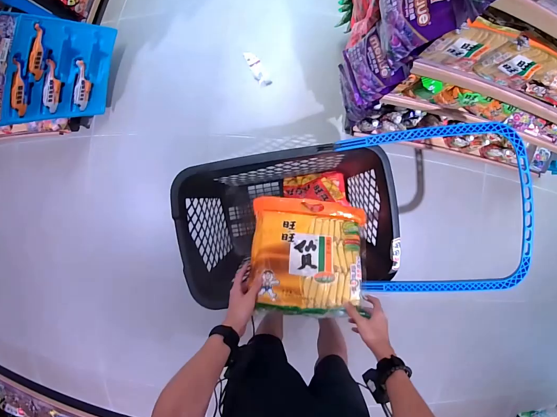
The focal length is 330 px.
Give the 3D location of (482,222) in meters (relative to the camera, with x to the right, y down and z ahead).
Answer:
(0.812, 0.038, 1.117)

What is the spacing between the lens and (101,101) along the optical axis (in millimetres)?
1165

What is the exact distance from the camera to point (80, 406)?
1.285 metres

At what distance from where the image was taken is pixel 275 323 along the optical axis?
96.4cm

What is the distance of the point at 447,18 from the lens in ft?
1.029

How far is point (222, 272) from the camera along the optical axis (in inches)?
40.00

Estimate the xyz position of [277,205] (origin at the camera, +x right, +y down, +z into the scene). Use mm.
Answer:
(-3, -7, 796)

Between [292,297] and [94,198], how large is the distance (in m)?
1.134

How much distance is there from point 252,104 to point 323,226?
69.4 cm

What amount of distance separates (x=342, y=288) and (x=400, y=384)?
26.5 centimetres

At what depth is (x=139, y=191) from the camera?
1.339 metres

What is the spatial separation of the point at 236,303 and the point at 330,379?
31.4 centimetres

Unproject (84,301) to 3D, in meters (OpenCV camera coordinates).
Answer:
(-0.963, 0.406, 1.326)

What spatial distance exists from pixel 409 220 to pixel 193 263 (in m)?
0.868

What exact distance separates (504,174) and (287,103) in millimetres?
938

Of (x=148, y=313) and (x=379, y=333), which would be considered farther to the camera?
(x=148, y=313)

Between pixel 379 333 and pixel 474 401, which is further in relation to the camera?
pixel 474 401

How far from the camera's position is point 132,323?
1.395 meters

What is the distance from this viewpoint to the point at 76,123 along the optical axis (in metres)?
1.288

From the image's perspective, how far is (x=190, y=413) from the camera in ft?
1.067
